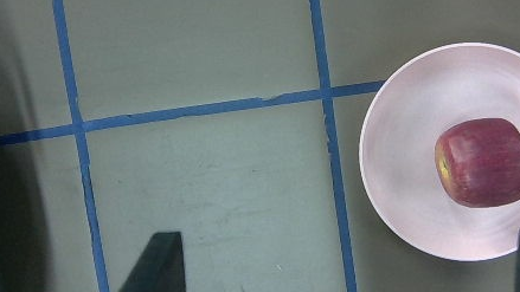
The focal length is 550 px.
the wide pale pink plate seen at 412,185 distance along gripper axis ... 346 mm
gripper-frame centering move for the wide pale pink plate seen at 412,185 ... Right by 77 mm, down by 104 mm
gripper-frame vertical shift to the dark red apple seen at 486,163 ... Down by 62 mm
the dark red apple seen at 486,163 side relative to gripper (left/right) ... Right
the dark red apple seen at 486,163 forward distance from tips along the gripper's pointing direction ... 280 mm
